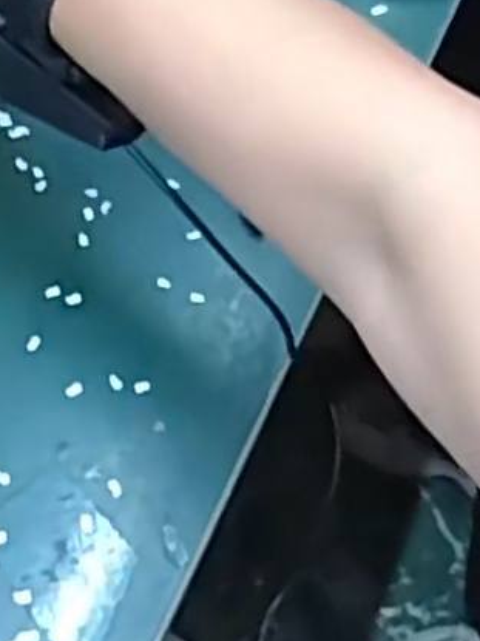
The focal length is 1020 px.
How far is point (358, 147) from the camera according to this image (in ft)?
0.915

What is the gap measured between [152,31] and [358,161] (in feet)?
0.283

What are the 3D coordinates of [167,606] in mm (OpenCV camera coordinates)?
(-28, 109, 410)

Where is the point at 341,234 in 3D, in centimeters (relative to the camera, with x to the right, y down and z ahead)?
(3.0, -2.6, 29.6)

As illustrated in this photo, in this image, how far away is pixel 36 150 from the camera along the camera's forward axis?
1.667 feet

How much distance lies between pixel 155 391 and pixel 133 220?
91 millimetres

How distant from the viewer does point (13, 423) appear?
17.31 inches

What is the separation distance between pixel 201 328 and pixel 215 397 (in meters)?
0.034

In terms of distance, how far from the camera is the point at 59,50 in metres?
0.358

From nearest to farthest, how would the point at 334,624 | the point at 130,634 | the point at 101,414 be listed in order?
1. the point at 130,634
2. the point at 101,414
3. the point at 334,624

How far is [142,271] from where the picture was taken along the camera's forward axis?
481 mm

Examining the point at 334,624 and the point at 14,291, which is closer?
the point at 14,291

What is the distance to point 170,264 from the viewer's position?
0.483m

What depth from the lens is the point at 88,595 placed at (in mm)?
408

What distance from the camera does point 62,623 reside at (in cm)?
40.2

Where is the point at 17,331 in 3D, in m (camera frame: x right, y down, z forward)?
(-0.100, 0.004, 0.460)

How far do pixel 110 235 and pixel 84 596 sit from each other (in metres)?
0.168

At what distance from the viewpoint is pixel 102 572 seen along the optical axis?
413 millimetres

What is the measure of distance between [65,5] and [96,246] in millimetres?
164

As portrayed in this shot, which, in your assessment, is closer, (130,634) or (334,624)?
(130,634)

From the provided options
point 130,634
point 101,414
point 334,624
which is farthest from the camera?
point 334,624
